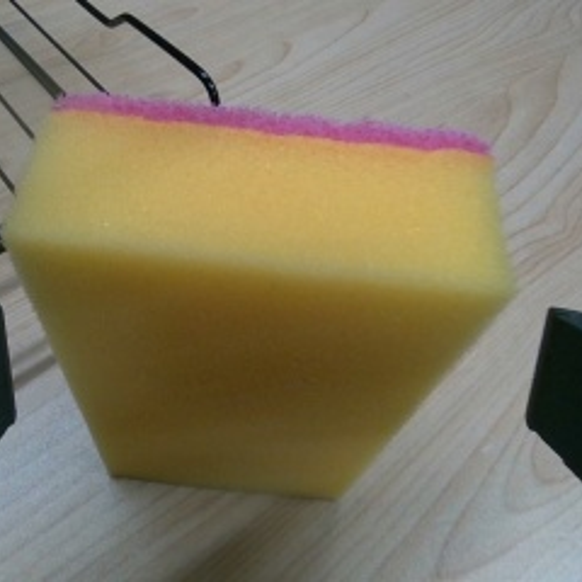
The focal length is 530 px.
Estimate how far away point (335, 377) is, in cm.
9.1
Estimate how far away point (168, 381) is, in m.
0.099
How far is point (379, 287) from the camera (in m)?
0.070
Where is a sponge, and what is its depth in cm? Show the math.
Position in the image: (260, 258)
Endpoints: (20, 277), (486, 324)
Span in pixels = sqrt((486 - 20)^2 + (324 - 277)^2) = 468 px
Actual span: about 6.7 cm
Depth = focal length * actual span / span in pixels = 530 * 6.7 / 468 = 7.6 cm
